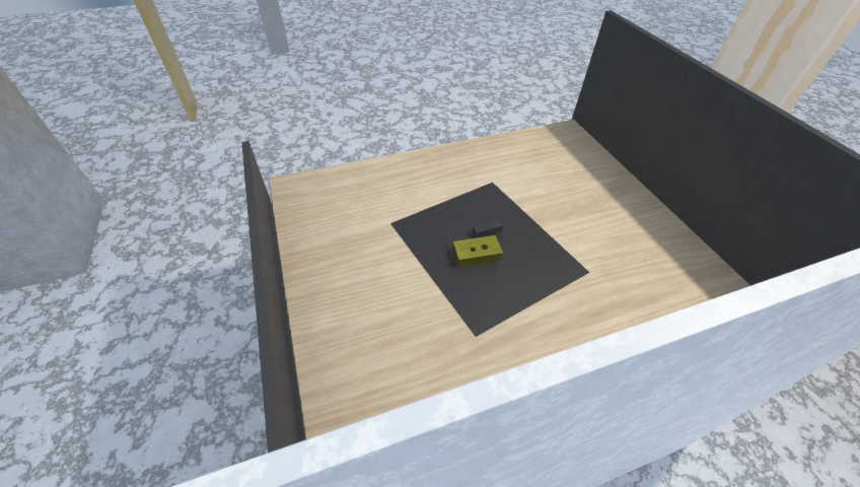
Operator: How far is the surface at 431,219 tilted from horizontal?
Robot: 0 deg
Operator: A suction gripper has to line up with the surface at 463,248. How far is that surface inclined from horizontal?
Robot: 0 deg
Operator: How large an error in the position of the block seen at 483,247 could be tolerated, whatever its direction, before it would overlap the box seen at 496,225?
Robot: 2 cm
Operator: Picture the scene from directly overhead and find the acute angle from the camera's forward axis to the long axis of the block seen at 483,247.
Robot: 76 deg
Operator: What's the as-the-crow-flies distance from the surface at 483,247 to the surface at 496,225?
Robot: 9 cm
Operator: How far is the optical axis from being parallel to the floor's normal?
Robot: 42 deg
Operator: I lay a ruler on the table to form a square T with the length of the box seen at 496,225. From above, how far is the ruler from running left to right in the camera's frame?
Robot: 67 deg
